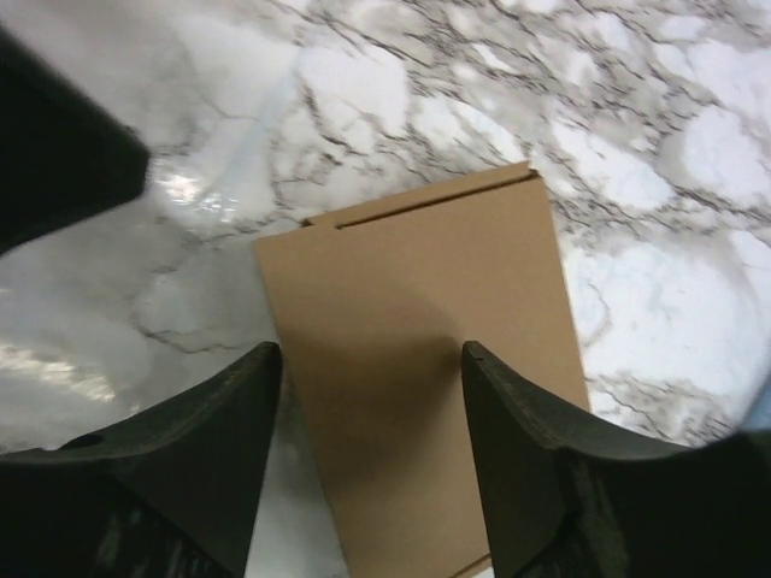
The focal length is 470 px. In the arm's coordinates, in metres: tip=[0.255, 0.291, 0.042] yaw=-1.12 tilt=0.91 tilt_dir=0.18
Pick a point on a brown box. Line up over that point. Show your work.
Brown box: pixel (381, 288)
Spot straight below the gripper: (369, 354)
Error right in the picture ≈ 0.001 m
Error up in the picture ≈ 0.021 m
Picture right, in the arm's axes = (cos(yaw), sin(yaw)) = (cos(-1.12), sin(-1.12)) = (0.436, -0.900)
Picture up, in the arm's axes = (-sin(yaw), cos(yaw)) = (0.900, 0.436)
Move = error right × picture right + error up × picture up = 0.001 × (0.436, -0.900) + 0.021 × (0.900, 0.436) = (0.019, 0.008) m
New position = tip + move = (0.255, 0.291) + (0.019, 0.008) = (0.274, 0.299) m
Distance to move = √(0.019² + 0.008²) = 0.021 m
Lined up to begin with (within 0.02 m)? 0.021 ≥ 0.02, so no
